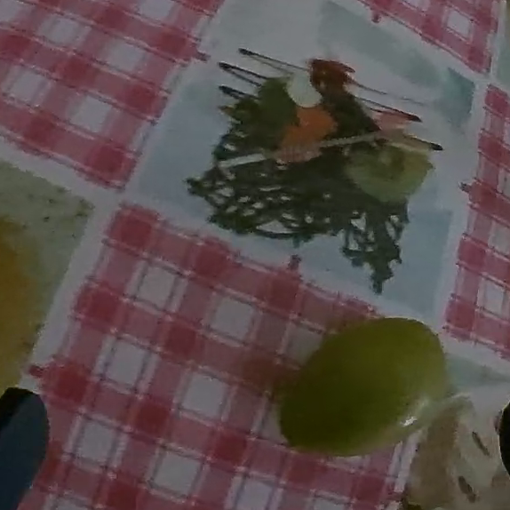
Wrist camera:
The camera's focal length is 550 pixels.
Fingers open to 0.028 m. Is the green fruit near (x=376, y=378) narrow enough for them?
A. No
B. Yes
=> A. No
To be horizontally centred in the wrist-camera photo, does the green fruit near (x=376, y=378) need to move right or left?
A. right
B. left
=> B. left
